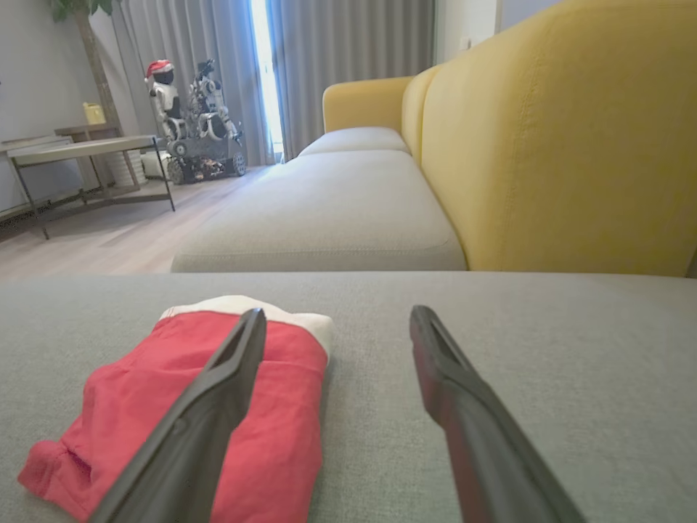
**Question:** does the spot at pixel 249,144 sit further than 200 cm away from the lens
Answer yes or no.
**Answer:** yes

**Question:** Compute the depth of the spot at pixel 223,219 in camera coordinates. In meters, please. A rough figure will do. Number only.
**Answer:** 0.76

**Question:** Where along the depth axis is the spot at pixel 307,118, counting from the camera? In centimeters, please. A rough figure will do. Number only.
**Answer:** 363

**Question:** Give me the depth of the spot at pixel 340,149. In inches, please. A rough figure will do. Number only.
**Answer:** 68

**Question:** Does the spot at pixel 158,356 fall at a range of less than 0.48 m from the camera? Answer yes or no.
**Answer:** yes

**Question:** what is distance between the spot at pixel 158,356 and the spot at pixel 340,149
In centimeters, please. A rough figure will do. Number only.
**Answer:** 162

